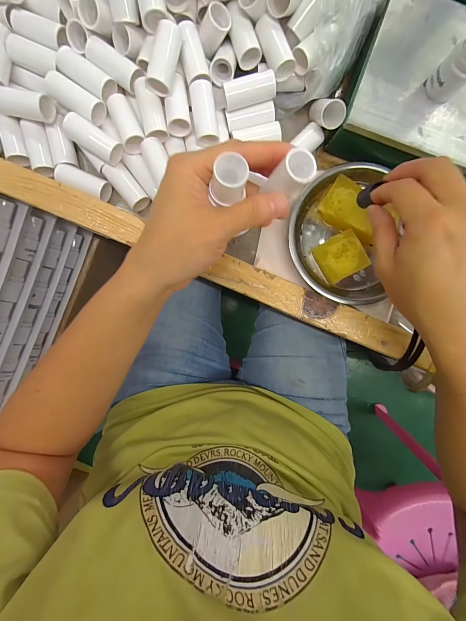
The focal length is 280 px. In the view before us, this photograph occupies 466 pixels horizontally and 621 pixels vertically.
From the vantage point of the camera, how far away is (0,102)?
0.791ft

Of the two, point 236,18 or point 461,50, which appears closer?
point 461,50

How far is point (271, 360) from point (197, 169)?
29.5 centimetres

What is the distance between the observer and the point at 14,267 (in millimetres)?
347

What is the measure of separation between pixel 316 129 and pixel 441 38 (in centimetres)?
11.5

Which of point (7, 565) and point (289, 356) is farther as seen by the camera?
point (289, 356)

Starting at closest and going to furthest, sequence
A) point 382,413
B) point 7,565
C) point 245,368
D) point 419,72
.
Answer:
point 7,565 < point 419,72 < point 245,368 < point 382,413

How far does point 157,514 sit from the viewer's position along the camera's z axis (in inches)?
7.78

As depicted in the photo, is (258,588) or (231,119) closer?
(258,588)

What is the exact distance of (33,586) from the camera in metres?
0.156

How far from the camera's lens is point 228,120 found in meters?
0.258

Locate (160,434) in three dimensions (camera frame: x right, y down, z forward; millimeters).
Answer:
(-85, 144, 320)

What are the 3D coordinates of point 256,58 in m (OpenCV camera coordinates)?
(0.021, -0.225, 0.246)

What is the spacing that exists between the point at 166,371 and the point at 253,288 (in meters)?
0.209

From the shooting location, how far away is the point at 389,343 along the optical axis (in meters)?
0.265

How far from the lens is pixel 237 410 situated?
1.093 ft

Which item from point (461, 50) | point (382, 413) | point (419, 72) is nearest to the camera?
point (461, 50)

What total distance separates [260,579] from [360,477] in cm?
94.5

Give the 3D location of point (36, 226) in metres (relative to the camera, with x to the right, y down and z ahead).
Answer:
(-0.251, -0.107, 0.351)

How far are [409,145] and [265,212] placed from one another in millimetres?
152

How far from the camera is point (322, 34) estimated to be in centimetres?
21.8

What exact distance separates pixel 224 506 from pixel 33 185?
0.320 m

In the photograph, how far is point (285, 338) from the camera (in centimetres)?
39.6
